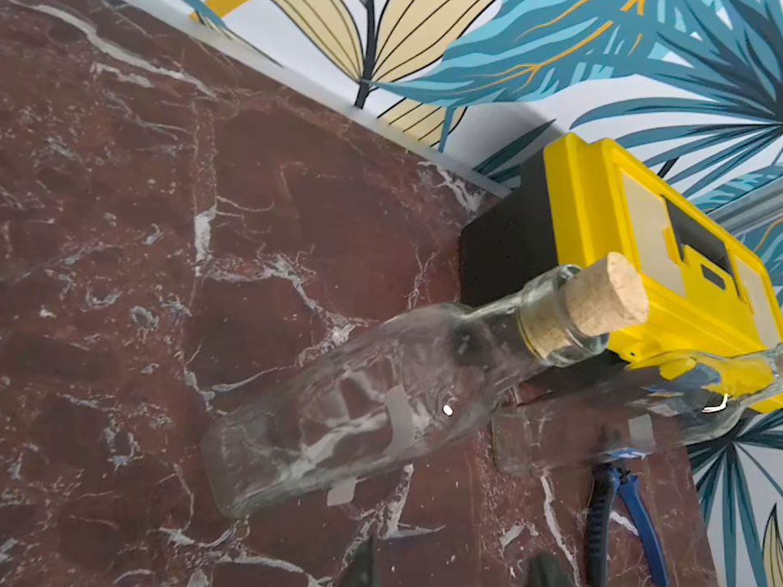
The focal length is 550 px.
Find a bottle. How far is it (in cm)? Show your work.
Position in the image: (407, 389)
Endpoints: (397, 317), (452, 442)
Size in pixels = sqrt((452 - 397)^2 + (442 - 317)^2) = 137 px
Actual size: about 5.1 cm
Depth = focal length * actual size / size in pixels = 550 * 5.1 / 137 = 20.5 cm
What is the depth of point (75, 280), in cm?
32.0
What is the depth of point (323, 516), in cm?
36.8
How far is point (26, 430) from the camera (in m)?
0.28
